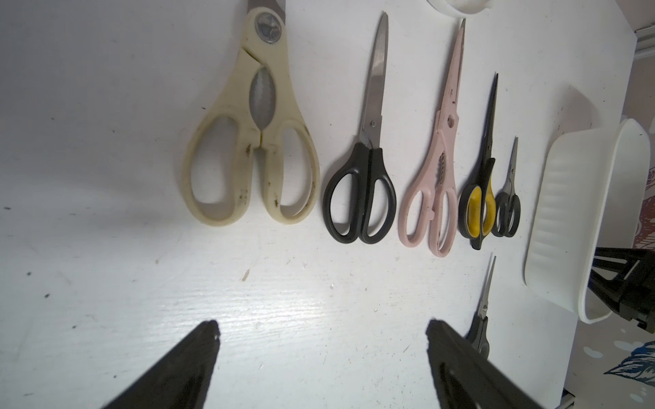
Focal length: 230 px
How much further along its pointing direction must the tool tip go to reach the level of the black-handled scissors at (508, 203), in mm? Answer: about 191 mm
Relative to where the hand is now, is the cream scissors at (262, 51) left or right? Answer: left
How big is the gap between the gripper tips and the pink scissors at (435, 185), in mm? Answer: about 184 mm
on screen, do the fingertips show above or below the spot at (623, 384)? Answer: above
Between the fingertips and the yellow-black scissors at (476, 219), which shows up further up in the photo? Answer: the yellow-black scissors at (476, 219)
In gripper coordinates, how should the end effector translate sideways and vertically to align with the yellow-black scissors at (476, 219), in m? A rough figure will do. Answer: right 0.17 m; down 0.04 m
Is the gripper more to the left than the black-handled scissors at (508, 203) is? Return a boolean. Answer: true
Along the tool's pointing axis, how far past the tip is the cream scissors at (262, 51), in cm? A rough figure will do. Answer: about 9 cm
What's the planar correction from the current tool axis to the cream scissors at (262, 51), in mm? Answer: left 36 mm; up 100 mm
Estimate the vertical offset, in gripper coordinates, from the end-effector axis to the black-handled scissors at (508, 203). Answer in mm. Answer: down 44 mm
